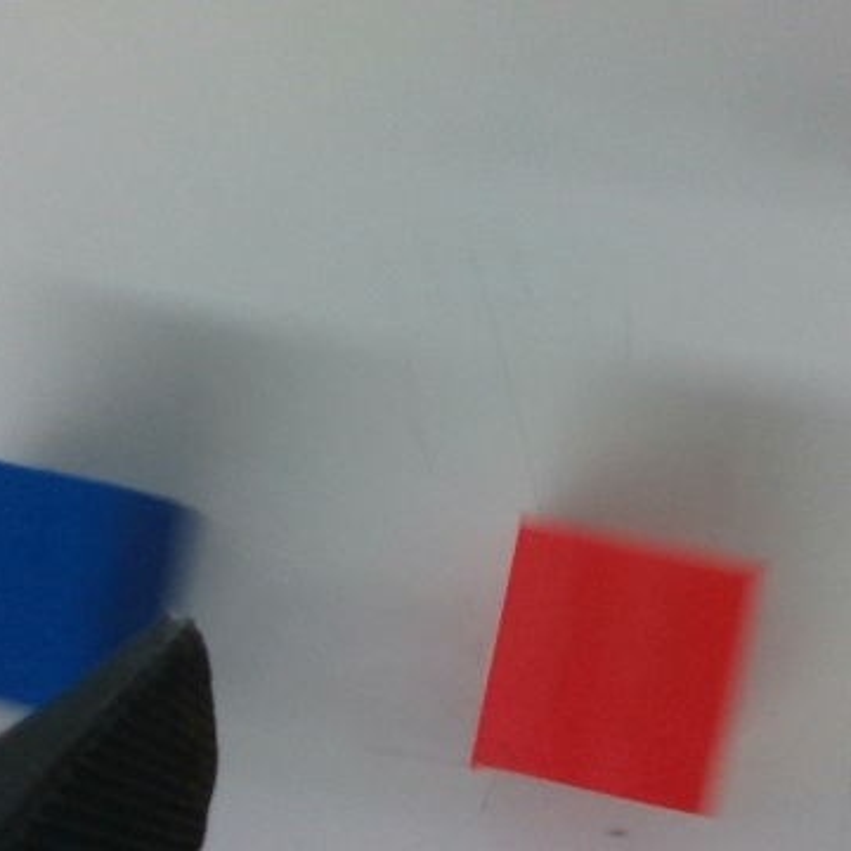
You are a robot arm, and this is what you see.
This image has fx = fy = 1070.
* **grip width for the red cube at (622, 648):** 4.7 cm
